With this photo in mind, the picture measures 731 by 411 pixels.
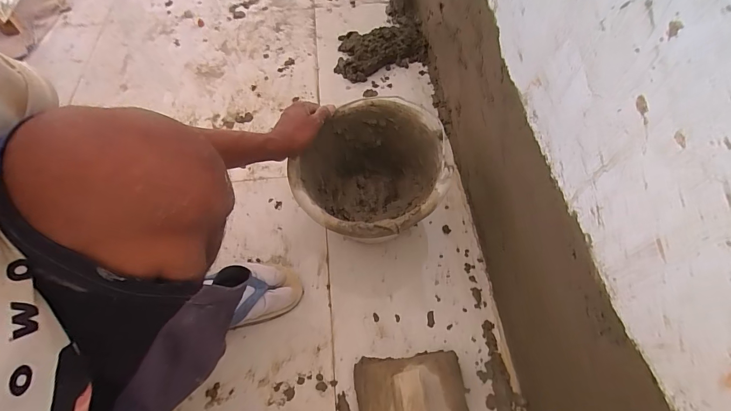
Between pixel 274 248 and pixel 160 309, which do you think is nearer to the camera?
pixel 160 309

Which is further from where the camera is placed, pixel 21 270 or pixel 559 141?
pixel 559 141

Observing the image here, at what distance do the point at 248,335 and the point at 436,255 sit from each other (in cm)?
35.2

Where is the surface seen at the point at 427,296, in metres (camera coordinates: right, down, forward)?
(0.107, 0.158, 0.624)

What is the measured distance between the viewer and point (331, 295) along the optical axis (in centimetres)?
62.6

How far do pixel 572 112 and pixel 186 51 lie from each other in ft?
3.159

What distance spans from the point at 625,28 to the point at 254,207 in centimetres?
62.4

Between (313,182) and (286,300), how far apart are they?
0.204m

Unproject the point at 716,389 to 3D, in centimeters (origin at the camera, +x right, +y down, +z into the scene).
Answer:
(25.2, 13.2, 25.8)

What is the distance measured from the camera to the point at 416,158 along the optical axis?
645 millimetres

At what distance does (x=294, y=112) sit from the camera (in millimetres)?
569

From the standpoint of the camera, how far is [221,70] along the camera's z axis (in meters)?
0.919

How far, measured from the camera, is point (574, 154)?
39.6cm

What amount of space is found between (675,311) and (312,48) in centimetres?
91.7

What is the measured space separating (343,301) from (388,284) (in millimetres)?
85

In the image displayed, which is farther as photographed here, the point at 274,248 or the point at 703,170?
the point at 274,248

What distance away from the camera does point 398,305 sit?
2.029ft

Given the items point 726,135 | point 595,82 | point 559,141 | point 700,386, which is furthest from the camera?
point 559,141

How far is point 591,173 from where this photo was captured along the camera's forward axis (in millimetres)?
374

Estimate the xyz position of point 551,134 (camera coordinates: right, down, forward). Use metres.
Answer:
(0.227, -0.086, 0.438)

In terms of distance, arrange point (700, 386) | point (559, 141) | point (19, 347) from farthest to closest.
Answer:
point (559, 141)
point (700, 386)
point (19, 347)

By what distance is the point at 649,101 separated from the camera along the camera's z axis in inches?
11.64

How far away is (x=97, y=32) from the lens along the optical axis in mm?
996
